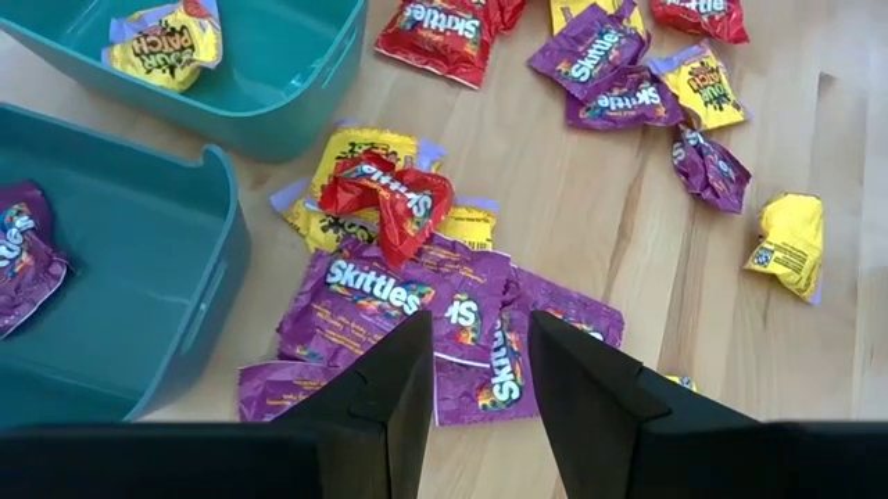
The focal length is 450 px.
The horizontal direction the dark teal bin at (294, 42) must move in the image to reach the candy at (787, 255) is right.
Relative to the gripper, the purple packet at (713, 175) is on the right.
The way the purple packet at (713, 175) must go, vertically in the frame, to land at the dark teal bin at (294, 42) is up.
